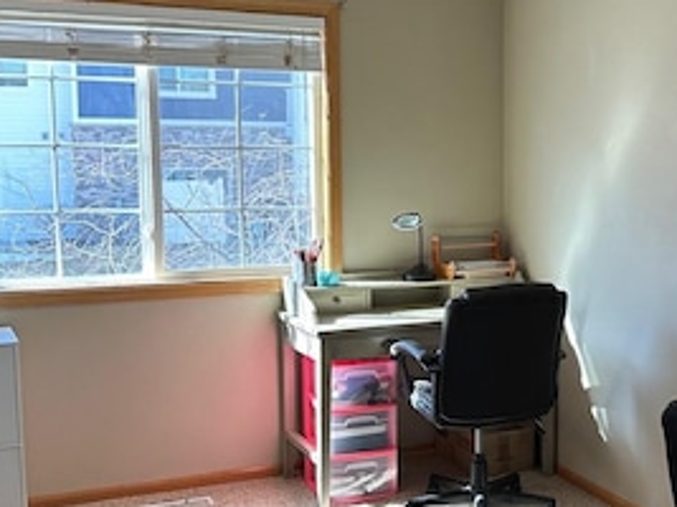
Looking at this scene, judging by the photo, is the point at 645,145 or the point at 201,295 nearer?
the point at 645,145

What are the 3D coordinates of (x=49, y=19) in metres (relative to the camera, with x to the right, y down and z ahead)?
(-1.08, -0.89, 4.44)

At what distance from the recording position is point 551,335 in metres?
4.12

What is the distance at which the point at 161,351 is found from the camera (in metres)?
4.67

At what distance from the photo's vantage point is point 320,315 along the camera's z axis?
459 centimetres

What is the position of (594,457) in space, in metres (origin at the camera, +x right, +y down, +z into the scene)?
(1.07, 0.86, 4.47)

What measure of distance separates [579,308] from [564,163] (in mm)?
618

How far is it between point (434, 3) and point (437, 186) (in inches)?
31.9

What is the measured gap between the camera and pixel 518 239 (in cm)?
501

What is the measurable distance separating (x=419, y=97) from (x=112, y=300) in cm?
158

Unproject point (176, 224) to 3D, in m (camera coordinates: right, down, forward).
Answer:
(-0.66, -0.12, 4.75)

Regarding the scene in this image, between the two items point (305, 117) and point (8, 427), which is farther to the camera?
point (305, 117)

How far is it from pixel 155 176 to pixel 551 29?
1766 millimetres

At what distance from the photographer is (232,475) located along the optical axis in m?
4.84

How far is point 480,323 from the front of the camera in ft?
13.0

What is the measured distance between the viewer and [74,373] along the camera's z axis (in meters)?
4.57

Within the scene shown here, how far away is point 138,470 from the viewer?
185 inches

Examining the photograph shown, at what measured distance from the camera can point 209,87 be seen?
186 inches

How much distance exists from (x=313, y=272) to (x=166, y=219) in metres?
0.64

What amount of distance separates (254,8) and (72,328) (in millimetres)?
1490
